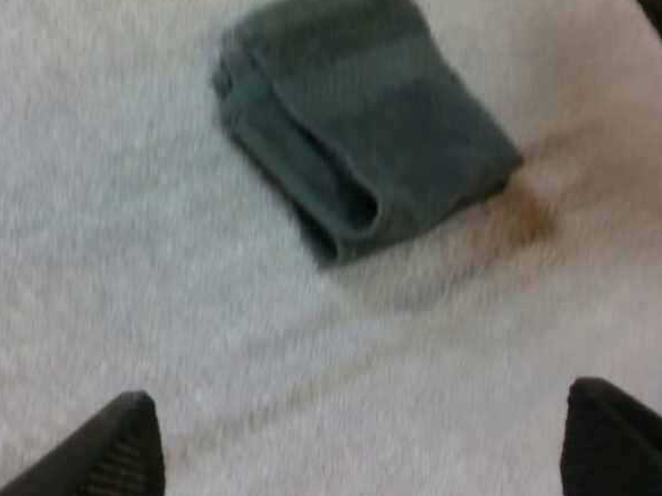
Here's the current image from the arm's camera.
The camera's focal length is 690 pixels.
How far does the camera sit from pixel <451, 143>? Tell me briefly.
Pixel <451, 143> sits about 41.5 cm away.
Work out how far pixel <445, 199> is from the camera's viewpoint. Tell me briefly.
Around 39.6 cm.
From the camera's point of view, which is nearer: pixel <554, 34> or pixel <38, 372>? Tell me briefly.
The nearer one is pixel <38, 372>.
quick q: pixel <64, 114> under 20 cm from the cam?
nope
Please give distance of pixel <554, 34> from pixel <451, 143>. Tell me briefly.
About 18.4 cm apart.
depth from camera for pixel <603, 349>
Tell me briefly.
The depth is 43.7 cm.
